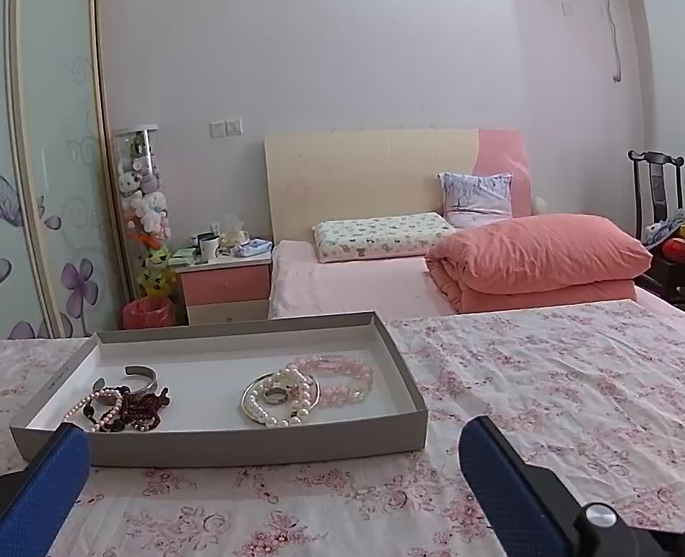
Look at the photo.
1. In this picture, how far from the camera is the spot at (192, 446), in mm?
279 millimetres
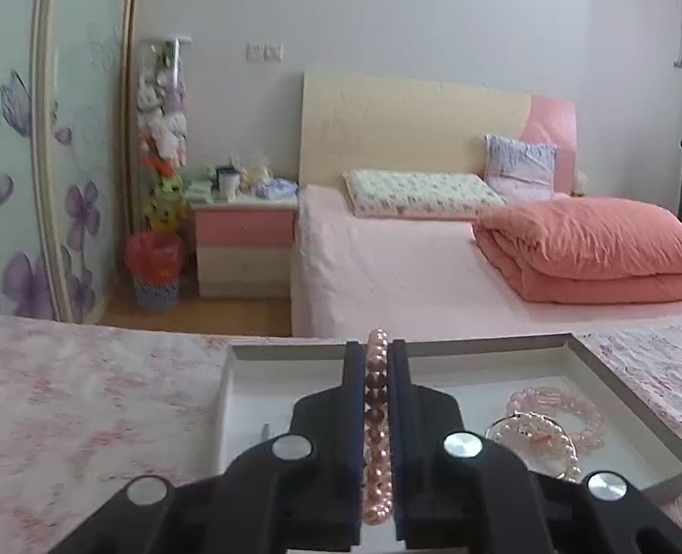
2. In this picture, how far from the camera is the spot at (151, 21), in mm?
1885 millimetres
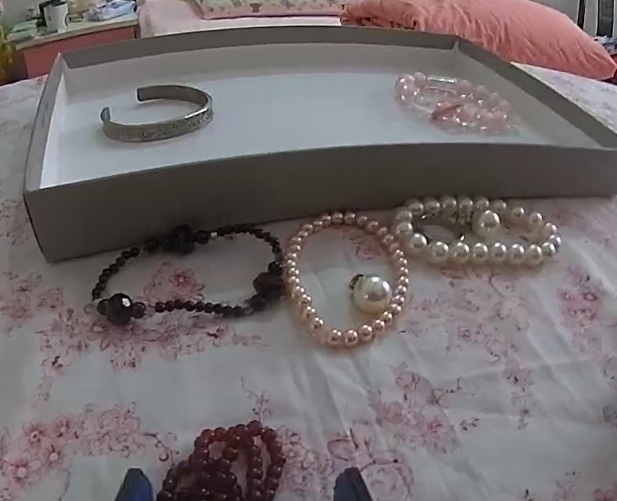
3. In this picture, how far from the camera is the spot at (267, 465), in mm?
124 millimetres
